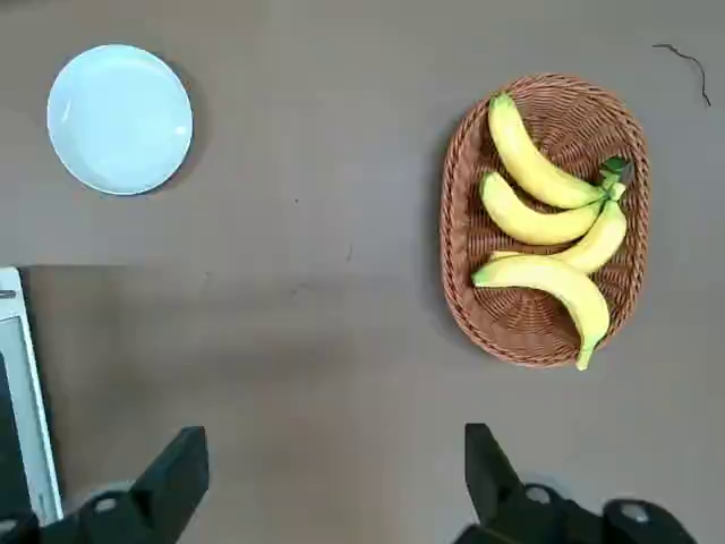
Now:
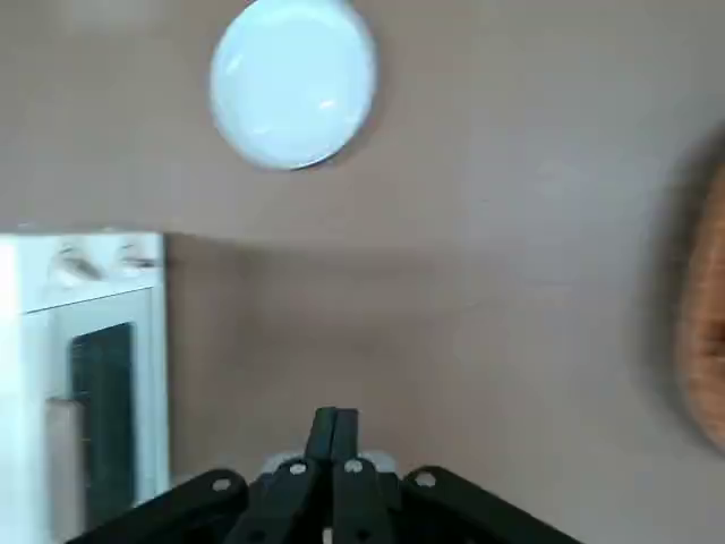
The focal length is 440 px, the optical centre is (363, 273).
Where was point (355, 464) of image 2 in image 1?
on the gripper
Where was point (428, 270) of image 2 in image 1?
[263, 263]
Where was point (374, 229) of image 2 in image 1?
[213, 237]
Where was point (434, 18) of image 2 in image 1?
[234, 66]
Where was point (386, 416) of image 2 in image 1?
[250, 389]
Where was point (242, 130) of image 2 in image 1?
[83, 168]
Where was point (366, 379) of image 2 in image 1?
[228, 361]
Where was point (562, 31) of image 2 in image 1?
[329, 72]
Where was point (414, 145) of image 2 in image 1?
[234, 166]
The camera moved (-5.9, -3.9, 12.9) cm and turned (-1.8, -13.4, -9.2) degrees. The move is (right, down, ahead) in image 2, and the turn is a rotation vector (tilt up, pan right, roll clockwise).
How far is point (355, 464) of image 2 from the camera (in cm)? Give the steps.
Match in image 1: it moves with the camera, so can't triangulate
Depth: about 11.0 cm
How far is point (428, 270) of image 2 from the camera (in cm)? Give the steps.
Match in image 1: (263, 263)
Lens distortion: small
With the camera's turn undone = (263, 263) rotated by (1.8, 13.4, 9.2) degrees = (371, 242)
Shift in x = 371 - 428 = -57 px
Pixels from centre = 371 - 363 = 8 px
Depth = (focal length * move right - pixels from centre * move ahead) / shift = (440 * (-5.9) - 8 * 12.9) / (-57) = (-2596 - 103.2) / (-57) = -2699.2 / (-57) = 47.4 cm
